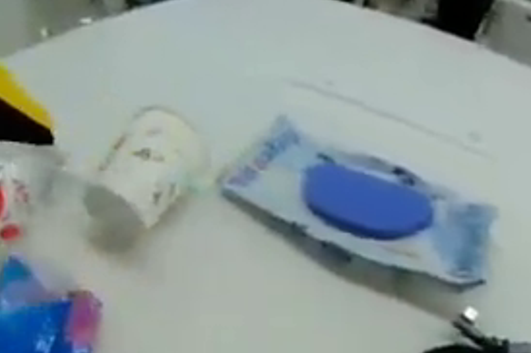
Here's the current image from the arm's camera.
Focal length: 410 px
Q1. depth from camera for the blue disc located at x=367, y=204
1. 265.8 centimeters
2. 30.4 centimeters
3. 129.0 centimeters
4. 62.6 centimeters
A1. 2.

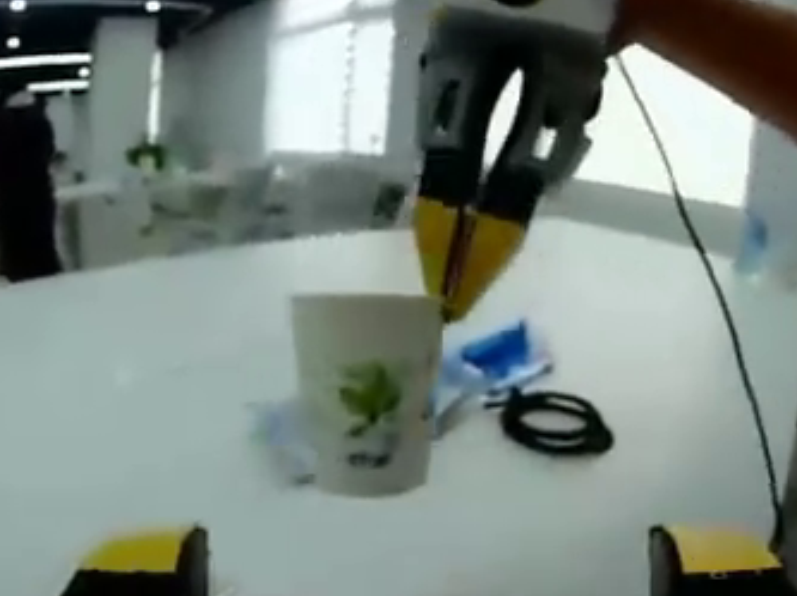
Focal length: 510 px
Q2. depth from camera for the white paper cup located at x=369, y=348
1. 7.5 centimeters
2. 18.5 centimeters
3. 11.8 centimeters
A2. 2.

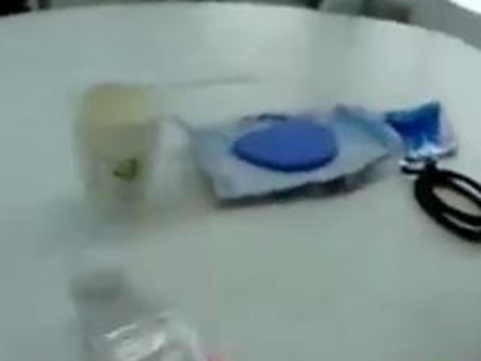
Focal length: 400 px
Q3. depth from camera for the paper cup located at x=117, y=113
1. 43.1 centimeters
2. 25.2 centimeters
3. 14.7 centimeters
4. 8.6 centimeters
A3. 2.

